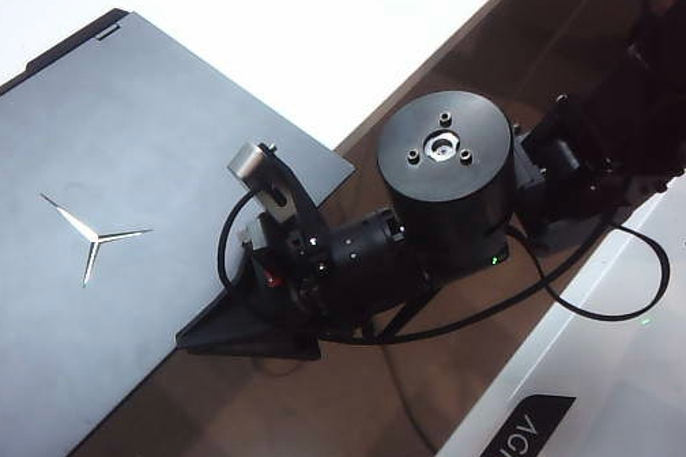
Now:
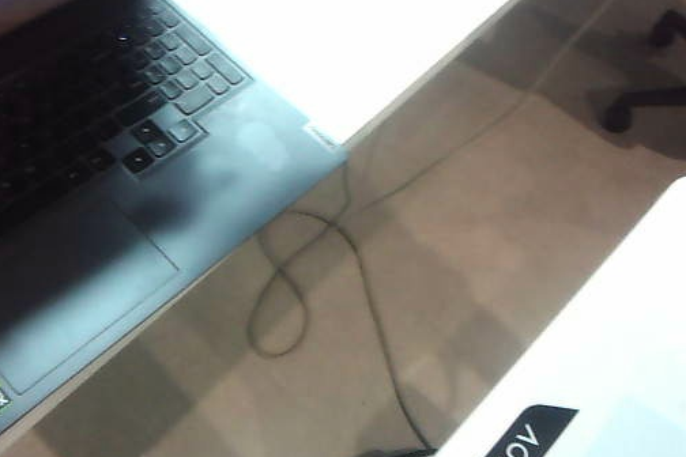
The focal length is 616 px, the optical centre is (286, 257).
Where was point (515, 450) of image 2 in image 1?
[515, 441]
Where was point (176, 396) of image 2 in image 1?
[183, 423]
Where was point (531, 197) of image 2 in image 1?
hidden
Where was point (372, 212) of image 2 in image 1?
hidden
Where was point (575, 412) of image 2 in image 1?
[572, 400]
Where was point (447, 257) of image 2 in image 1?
hidden
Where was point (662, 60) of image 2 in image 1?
[639, 60]
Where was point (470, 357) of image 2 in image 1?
[474, 363]
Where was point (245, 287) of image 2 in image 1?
hidden
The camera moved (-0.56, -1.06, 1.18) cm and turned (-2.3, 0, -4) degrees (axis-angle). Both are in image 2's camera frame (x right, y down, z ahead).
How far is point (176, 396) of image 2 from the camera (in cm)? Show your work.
In image 1: (183, 423)
Lens distortion: small
Without the rotation = (183, 423) rotated by (2.3, 0, 4) degrees = (174, 389)
Parallax in y = 389 - 396 = -7 px, too small to triangulate
Estimated depth ≈ 112.4 cm
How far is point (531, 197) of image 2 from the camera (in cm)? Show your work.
In image 1: hidden, so can't triangulate
Estimated depth ≈ 143.5 cm
